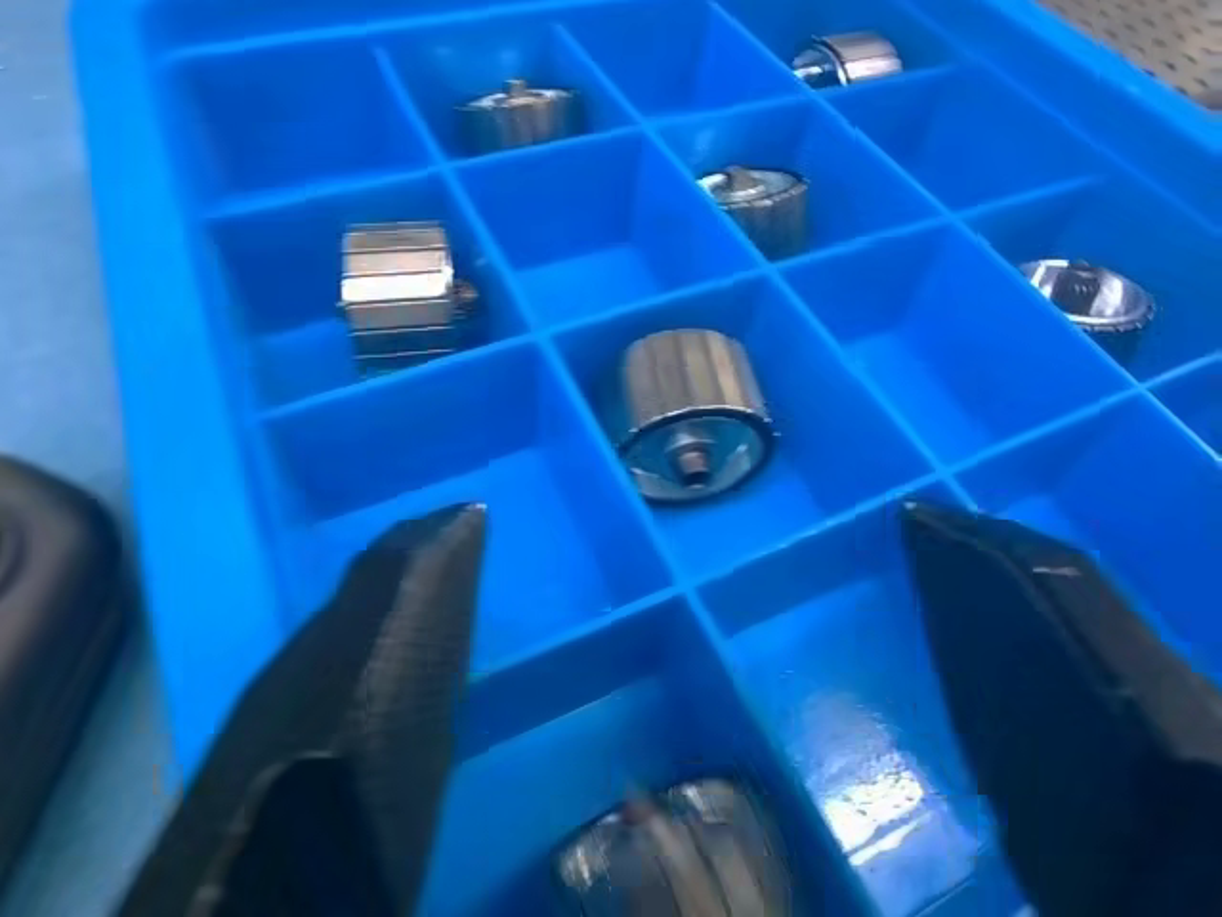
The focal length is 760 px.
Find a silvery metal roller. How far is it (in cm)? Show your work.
Position in the image: (690, 425)
Opposite edges: (654, 335), (715, 494)
Apparent span = √((715 - 654)² + (494 - 335)²) = 170 px
True span ≈ 3.4 cm
Distance = focal length × true span / apparent span = 760 × 3.4 / 170 = 15.2 cm
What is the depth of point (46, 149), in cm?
20.1
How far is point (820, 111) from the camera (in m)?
0.191
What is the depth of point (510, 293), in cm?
14.6
